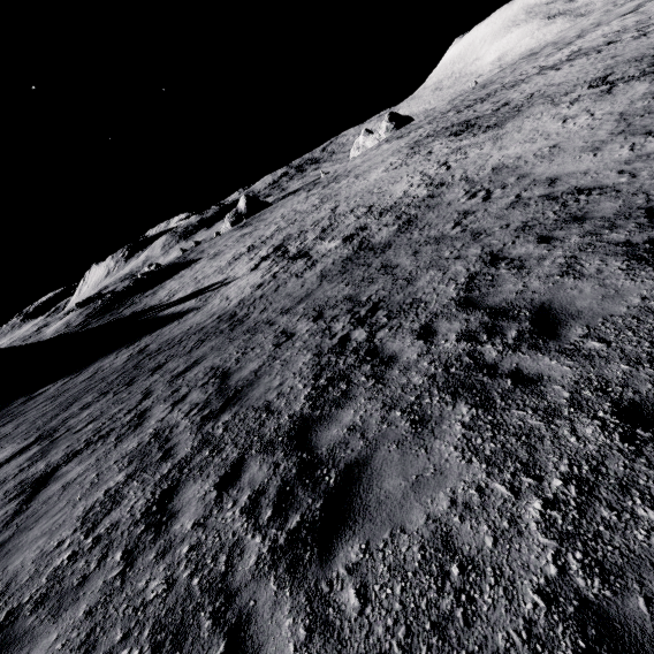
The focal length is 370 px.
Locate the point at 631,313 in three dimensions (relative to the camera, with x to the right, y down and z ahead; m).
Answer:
(4.05, -0.17, 4.95)

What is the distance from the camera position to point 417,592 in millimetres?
2841

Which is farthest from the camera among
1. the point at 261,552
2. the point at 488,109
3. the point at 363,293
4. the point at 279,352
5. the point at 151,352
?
the point at 488,109

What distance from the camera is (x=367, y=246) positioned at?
52.2 feet

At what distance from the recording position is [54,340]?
37.2 metres

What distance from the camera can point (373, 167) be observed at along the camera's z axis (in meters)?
46.2

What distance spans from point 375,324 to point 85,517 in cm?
625

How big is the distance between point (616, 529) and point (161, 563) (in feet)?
14.6

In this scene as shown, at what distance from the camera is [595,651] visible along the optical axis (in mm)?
2173

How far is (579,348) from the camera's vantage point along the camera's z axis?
4753mm

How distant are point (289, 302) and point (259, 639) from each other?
35.7 feet

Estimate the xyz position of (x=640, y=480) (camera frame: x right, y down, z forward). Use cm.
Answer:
(254, 125, 298)

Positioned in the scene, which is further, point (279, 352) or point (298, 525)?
point (279, 352)

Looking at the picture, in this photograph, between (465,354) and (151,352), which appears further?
(151,352)

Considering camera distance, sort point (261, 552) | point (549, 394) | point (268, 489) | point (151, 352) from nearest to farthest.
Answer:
point (261, 552)
point (549, 394)
point (268, 489)
point (151, 352)

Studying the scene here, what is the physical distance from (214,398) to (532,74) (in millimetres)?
60538

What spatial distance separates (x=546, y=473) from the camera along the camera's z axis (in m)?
3.35

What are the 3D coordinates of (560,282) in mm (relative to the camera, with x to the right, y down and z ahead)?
(4059, -770, 6476)

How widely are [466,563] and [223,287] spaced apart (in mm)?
22719

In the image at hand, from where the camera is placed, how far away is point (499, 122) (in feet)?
92.7

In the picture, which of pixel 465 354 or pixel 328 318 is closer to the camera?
pixel 465 354

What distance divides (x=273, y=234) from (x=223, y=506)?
116 ft

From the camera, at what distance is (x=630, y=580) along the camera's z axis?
2417mm
